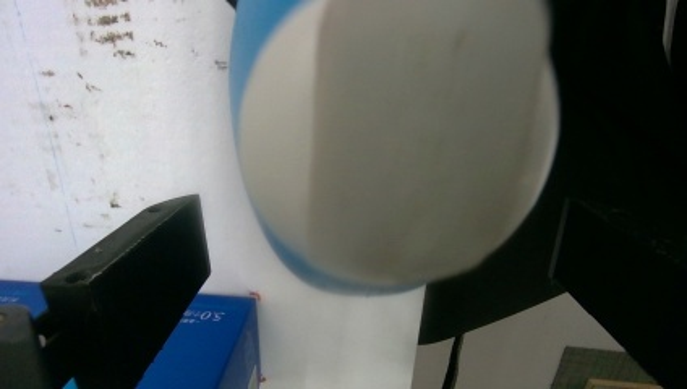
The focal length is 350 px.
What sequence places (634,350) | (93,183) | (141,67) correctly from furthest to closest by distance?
(93,183), (141,67), (634,350)

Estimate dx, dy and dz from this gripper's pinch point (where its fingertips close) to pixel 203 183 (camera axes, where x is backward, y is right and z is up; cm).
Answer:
(-16.0, -11.9, 1.6)

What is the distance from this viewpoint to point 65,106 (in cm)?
25.6

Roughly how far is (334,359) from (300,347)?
34 mm

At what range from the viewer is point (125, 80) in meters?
0.25

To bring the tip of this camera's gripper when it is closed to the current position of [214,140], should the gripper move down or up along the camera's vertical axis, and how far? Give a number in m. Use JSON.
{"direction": "up", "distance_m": 0.048}

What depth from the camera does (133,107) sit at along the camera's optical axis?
0.839 feet

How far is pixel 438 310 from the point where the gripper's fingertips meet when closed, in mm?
324

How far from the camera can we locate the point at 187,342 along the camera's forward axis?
250 millimetres

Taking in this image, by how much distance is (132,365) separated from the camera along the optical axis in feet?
0.23

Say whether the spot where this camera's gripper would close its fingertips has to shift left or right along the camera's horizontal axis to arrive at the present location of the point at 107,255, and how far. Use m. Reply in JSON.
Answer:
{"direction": "left", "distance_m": 0.055}

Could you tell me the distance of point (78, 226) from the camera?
0.945 ft

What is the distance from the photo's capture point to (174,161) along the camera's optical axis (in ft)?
0.88

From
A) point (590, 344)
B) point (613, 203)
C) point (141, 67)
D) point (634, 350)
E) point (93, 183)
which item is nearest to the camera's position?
point (634, 350)

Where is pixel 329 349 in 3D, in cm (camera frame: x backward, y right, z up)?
(-32.3, -1.3, -14.2)

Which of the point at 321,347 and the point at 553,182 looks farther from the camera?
the point at 553,182

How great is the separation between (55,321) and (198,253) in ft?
0.12

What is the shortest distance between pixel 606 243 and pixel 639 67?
338 mm

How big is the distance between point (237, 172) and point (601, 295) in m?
0.24

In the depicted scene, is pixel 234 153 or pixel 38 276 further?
pixel 38 276

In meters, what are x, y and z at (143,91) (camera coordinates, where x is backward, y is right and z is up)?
(-0.252, -0.144, 0.074)

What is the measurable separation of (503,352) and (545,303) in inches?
8.14

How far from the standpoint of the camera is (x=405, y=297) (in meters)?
0.30

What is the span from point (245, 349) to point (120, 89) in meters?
0.22

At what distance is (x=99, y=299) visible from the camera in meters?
0.06

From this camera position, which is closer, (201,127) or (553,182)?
(201,127)

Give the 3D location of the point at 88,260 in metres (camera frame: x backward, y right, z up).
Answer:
(-0.066, -0.048, -0.012)
